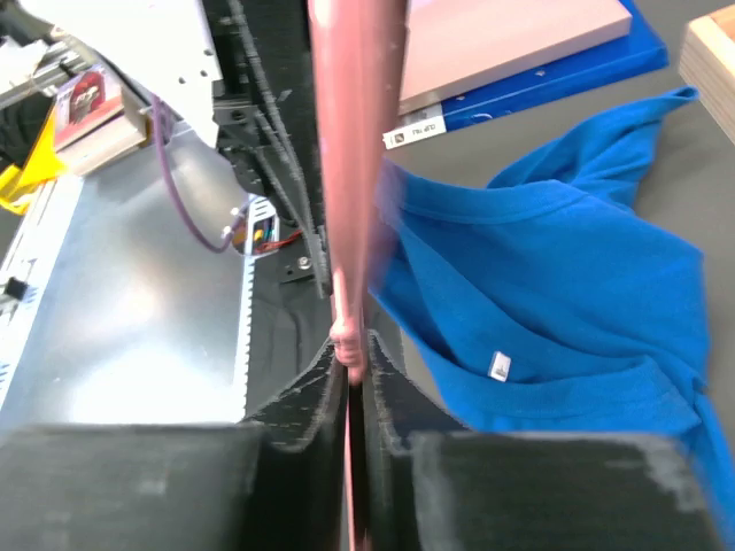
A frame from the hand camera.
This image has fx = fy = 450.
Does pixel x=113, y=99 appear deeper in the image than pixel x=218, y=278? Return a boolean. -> true
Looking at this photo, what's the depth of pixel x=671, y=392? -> 26.2 cm
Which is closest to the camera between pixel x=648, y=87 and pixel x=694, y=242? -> pixel x=694, y=242
